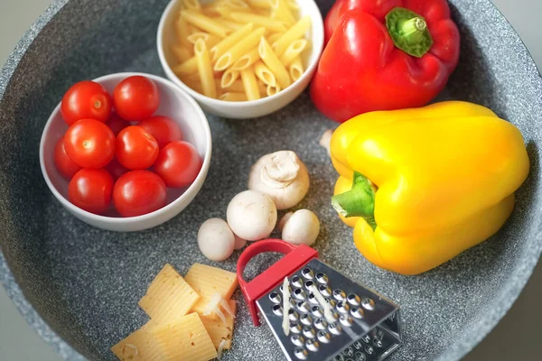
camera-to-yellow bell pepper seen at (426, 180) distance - 468 mm
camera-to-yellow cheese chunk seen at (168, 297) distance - 501 mm
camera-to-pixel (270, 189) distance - 520 mm
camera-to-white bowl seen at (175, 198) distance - 523 mm
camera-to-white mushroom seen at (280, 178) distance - 516 mm
